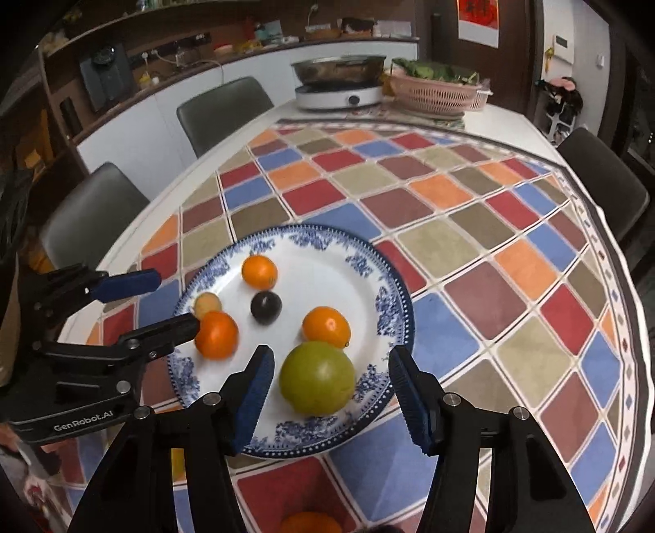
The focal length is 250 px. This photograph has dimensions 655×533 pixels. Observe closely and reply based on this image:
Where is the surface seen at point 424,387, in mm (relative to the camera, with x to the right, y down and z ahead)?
(36, 40, 86)

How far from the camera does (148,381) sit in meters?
0.187

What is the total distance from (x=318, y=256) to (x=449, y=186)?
0.215 m

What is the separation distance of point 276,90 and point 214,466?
1.807 metres

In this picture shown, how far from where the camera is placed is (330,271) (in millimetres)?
233

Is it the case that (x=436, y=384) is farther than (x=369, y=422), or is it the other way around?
(x=369, y=422)

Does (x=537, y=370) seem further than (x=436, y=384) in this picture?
Yes

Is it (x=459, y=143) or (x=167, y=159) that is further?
(x=167, y=159)

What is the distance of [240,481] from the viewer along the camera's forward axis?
0.443ft

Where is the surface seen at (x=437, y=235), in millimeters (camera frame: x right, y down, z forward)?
(114, -50, 252)

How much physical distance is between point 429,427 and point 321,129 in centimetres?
55.2

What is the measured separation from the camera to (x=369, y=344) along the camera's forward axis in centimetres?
18.6

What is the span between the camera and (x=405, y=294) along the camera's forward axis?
0.198m

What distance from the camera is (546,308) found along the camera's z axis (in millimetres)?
184

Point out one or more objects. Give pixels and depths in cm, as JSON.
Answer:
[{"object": "green fruit", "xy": [317, 377], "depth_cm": 13.6}]

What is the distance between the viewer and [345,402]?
0.141m

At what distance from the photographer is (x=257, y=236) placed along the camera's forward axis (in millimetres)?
262

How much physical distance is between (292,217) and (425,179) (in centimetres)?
19.3
